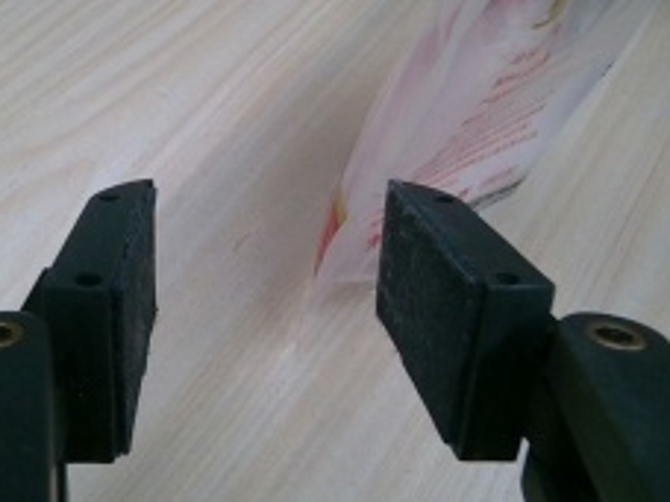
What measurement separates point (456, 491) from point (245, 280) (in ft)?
0.281

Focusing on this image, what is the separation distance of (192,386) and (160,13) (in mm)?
156

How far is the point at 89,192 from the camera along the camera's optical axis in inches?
8.03

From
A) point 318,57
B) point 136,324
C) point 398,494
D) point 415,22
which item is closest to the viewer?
point 136,324

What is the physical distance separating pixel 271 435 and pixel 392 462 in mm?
35

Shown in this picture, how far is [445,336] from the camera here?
0.091 m

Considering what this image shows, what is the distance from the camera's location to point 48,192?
20.0cm

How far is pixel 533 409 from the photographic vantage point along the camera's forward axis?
0.086 metres

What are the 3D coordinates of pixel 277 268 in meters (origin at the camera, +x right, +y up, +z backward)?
(-0.019, -0.006, -0.207)

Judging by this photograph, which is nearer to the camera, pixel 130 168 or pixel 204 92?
pixel 130 168

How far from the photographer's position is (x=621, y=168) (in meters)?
0.261

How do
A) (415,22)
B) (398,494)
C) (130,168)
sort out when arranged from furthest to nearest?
(415,22), (130,168), (398,494)

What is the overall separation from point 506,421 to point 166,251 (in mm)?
137

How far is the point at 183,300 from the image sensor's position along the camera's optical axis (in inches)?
7.62

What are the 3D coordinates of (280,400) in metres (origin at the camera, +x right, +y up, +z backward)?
(-0.016, -0.043, -0.186)

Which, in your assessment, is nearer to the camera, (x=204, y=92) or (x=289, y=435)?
(x=289, y=435)

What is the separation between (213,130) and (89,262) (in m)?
0.154

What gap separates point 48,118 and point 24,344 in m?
0.170

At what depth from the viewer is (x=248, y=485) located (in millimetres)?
173

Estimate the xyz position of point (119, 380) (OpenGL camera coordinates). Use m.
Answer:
(-0.028, -0.017, -0.080)

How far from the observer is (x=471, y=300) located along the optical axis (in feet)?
0.275

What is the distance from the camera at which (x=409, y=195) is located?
4.41 inches
